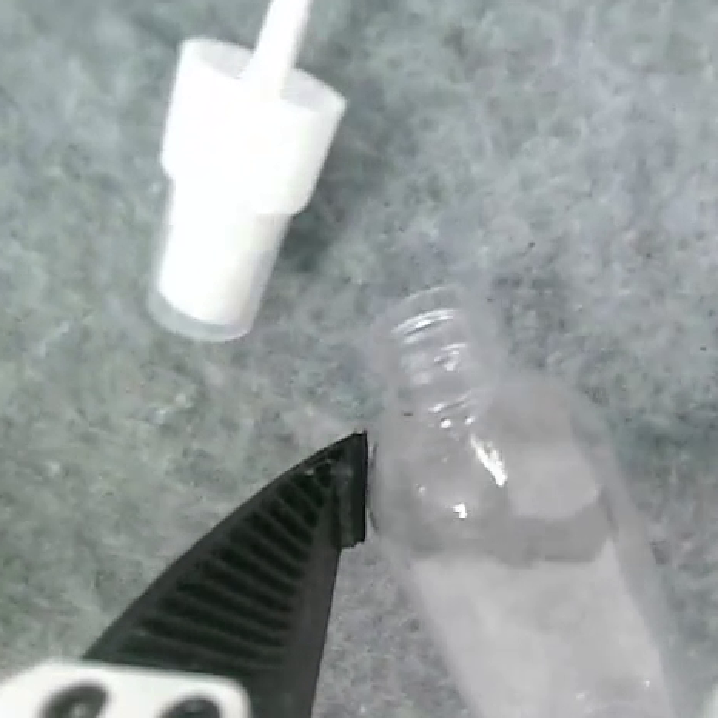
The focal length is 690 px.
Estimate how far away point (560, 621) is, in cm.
14.3
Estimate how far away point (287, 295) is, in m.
0.129
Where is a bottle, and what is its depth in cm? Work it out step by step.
Location: (506, 521)
Edge pixels: (395, 565), (621, 479)
Apparent size = √((621 − 395)² + (565 − 479)²) = 242 px
Physical size ≈ 4.9 cm
Distance = focal length × physical size / apparent size = 690 × 4.9 / 242 = 14.0 cm
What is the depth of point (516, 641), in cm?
14.5
